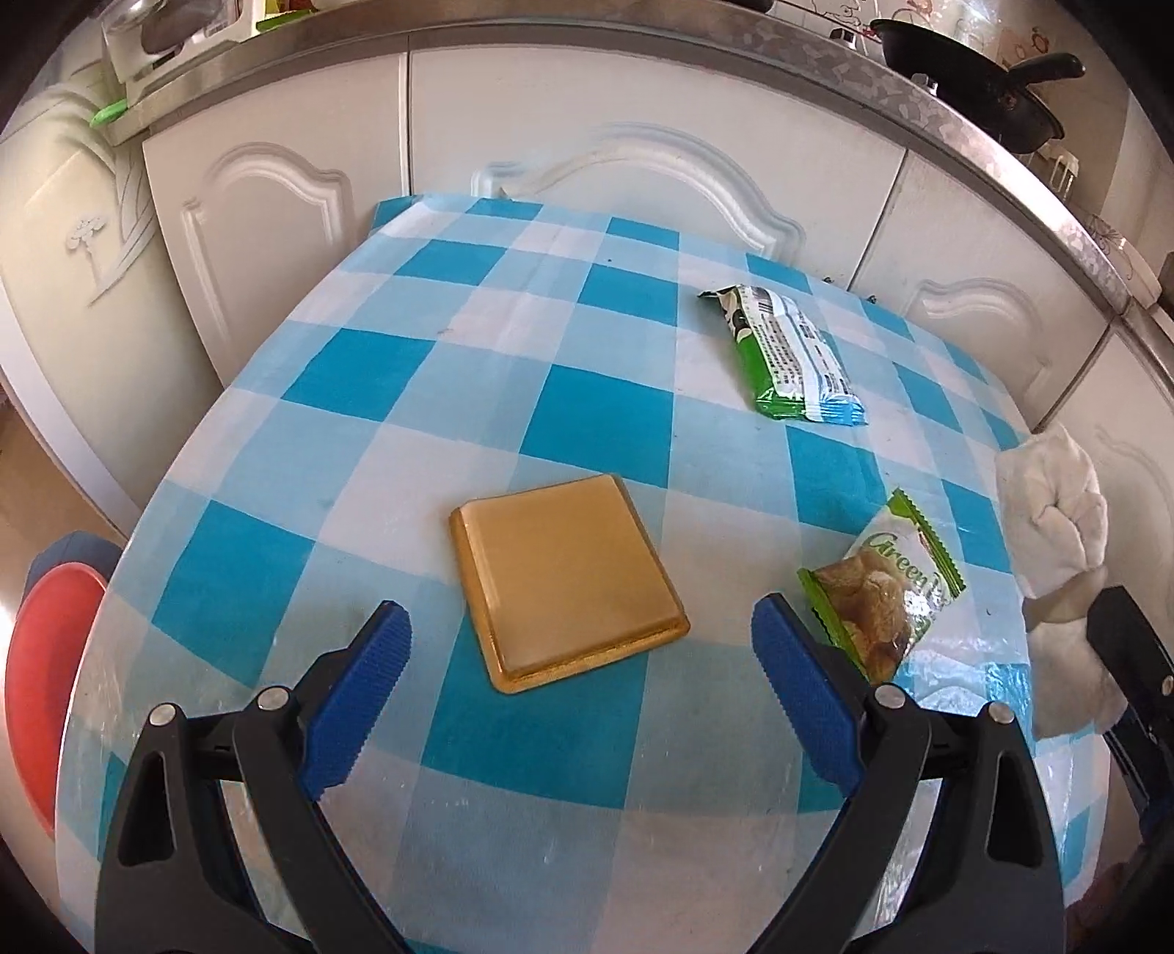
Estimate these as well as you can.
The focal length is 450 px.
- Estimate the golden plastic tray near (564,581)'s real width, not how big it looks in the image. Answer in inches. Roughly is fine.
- 2 inches
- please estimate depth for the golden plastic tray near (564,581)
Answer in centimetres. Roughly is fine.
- 13 centimetres
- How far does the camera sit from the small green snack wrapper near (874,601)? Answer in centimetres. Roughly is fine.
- 12 centimetres
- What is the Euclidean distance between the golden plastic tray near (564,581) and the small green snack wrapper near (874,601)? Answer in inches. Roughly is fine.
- 4 inches
